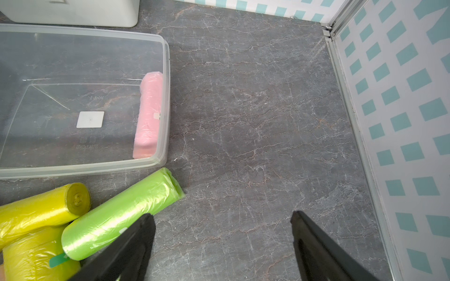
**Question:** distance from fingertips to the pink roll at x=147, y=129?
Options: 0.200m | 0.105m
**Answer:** 0.200m

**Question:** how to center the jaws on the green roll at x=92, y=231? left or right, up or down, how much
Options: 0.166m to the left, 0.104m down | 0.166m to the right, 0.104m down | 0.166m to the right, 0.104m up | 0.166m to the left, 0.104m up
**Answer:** 0.166m to the left, 0.104m down

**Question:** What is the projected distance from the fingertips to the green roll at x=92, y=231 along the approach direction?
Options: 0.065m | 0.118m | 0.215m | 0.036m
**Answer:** 0.065m

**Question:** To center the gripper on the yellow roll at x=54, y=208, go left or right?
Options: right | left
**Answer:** left

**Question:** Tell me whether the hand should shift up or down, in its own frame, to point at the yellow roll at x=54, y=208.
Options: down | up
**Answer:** down

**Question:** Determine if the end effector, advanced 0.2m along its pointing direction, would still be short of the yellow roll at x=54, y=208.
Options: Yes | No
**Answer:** No

